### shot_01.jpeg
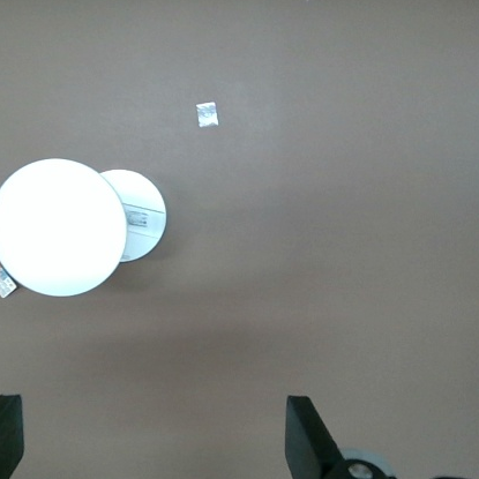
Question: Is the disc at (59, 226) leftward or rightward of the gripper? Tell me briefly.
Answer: My answer: left.

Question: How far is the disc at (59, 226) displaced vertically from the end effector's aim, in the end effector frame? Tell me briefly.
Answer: Around 2.0in up, I think.

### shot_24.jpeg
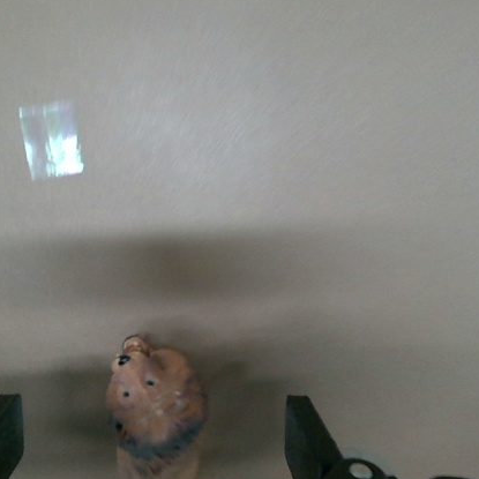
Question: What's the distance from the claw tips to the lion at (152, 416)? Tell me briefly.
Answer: Something like 1.1in.

